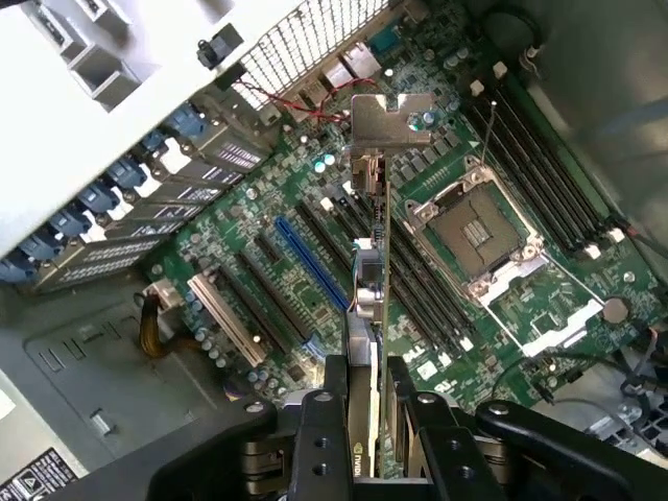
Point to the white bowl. I'd need a view that shows the white bowl, and this one doesn't.
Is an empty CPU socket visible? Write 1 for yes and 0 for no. 1
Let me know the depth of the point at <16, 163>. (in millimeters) Roughly 350 mm.
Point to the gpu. <365, 304>
